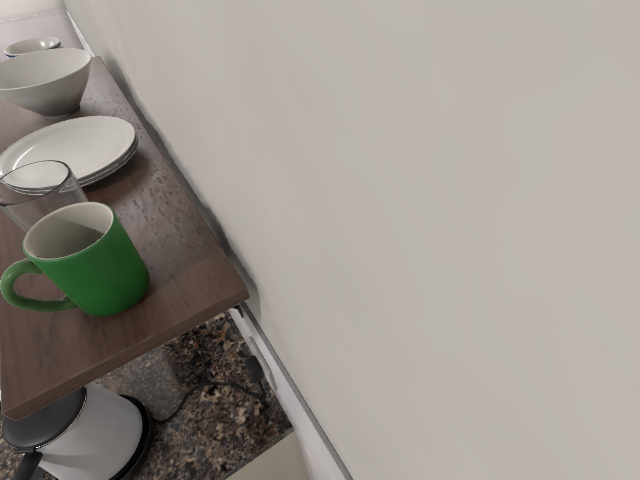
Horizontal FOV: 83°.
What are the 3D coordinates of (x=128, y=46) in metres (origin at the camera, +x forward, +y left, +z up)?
(0.465, 0.248, 0.251)

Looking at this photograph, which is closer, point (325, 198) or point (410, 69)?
point (410, 69)

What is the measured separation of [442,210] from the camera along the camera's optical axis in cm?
9.2

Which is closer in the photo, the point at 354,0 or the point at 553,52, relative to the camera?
the point at 553,52

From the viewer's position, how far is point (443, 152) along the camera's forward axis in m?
0.083

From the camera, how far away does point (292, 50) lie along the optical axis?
121 millimetres

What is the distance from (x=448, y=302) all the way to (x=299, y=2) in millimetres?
99

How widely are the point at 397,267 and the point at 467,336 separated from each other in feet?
0.101

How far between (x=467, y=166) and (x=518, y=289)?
0.030 metres

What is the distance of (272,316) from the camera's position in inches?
16.01

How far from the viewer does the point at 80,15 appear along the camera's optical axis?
1083mm

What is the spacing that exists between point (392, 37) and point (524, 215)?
4.9 centimetres

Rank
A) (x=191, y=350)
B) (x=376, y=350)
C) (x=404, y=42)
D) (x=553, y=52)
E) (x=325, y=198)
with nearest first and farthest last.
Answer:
1. (x=553, y=52)
2. (x=404, y=42)
3. (x=325, y=198)
4. (x=376, y=350)
5. (x=191, y=350)

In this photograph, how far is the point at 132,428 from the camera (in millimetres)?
681

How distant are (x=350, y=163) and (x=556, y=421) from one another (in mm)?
91

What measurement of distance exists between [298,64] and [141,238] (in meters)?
0.407

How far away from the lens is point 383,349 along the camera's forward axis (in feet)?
0.544

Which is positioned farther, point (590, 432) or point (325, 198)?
point (325, 198)

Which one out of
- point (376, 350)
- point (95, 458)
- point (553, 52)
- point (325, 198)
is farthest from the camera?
point (95, 458)

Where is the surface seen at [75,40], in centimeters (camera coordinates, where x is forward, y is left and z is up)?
(201.6, 137.3, 112.1)

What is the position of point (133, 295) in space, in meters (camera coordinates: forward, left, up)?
(0.379, 0.197, -0.059)

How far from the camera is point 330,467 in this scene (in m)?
0.489

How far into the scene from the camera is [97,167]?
1.754ft
